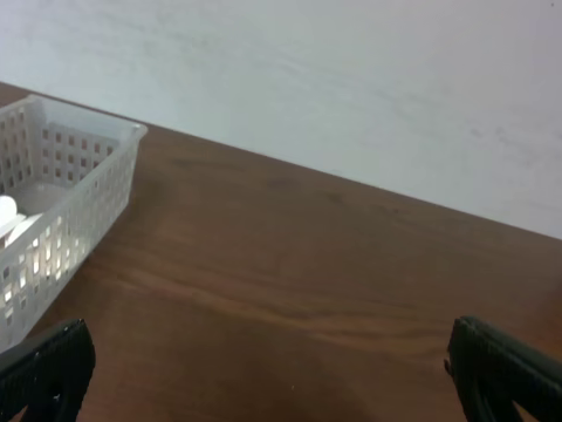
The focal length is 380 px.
1. What depth does the camera see the point at <146, 216> at? Use a full sentence.
The point at <146, 216> appears at a camera distance of 15.8 in.
2. For this photo, is the point at <48, 110> or the point at <364, 94> closer to the camera? Use a full sentence.
The nearer to the camera, of the point at <48, 110> and the point at <364, 94>, is the point at <48, 110>.
3. Looking at this photo, what's the depth of the point at <286, 400>? Use a full sentence.
Seen from the camera, the point at <286, 400> lies at a depth of 10.7 in.
4. Find which of the point at <374, 332> and the point at <162, 144> lies farther from the camera. Use a full sentence.
Given the point at <374, 332> and the point at <162, 144>, the farther one from the lens is the point at <162, 144>.
5. Say whether the point at <186, 181> is located less than 10 in from the camera that shot this. (Y/N)
N.
